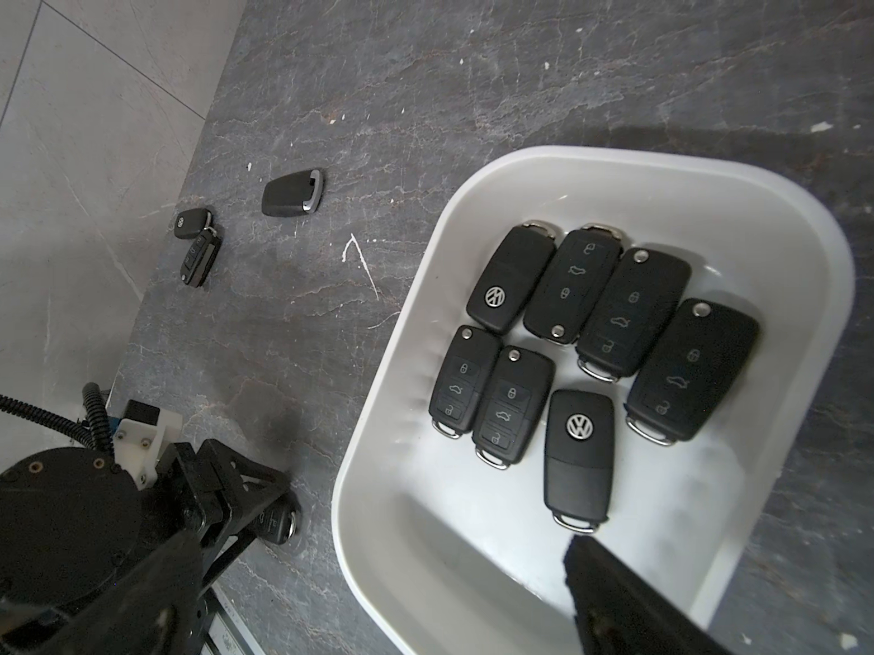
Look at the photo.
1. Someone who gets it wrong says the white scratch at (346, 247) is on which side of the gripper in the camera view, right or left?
right
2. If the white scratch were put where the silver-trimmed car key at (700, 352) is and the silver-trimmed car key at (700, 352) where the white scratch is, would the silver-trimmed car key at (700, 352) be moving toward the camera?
no
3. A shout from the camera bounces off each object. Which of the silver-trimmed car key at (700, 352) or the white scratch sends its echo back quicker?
the silver-trimmed car key
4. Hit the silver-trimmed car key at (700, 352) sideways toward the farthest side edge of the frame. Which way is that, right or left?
left
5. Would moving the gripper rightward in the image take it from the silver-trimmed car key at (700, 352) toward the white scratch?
no
